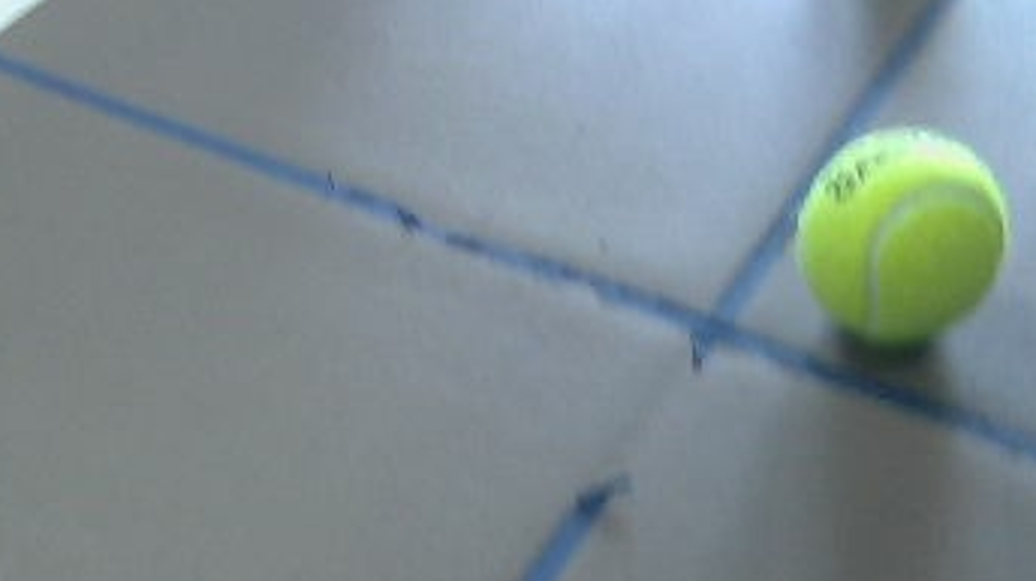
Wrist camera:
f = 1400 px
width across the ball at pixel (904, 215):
6.9 cm
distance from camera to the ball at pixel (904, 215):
45.8 cm
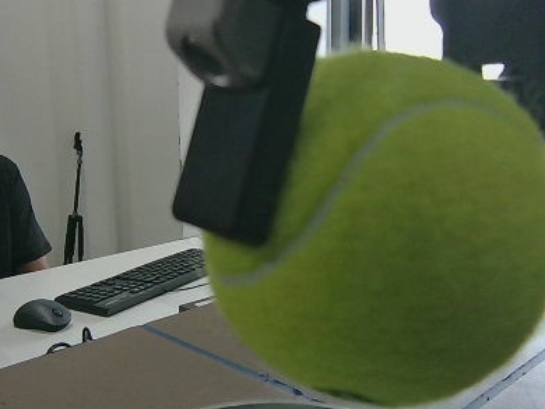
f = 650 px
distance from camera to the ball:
15.0 cm
